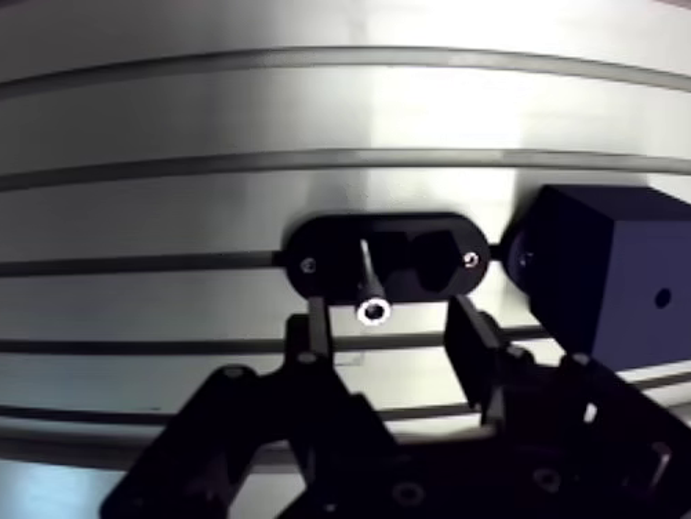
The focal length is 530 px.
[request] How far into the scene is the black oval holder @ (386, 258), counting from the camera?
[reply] It's about 0.261 meters away.
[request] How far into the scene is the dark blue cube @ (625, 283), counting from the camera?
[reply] It's about 0.211 meters away.
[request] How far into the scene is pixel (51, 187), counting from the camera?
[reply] It's about 0.242 meters away.
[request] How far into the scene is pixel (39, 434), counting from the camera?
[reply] It's about 0.292 meters away.
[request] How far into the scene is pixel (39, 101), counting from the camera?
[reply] It's about 0.226 meters away.
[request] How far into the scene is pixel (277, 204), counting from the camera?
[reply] It's about 0.258 meters away.
